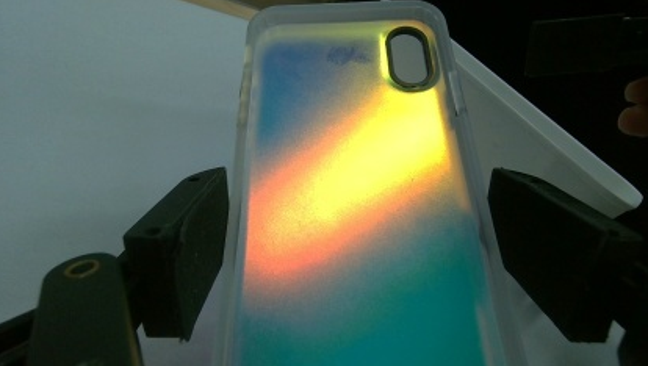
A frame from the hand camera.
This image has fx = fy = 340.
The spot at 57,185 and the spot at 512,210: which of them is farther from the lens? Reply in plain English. It would be the spot at 57,185.
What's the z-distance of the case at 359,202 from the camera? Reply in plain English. Roughly 0.087 m from the viewpoint.
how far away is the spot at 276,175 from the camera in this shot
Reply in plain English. Roughly 0.091 m.
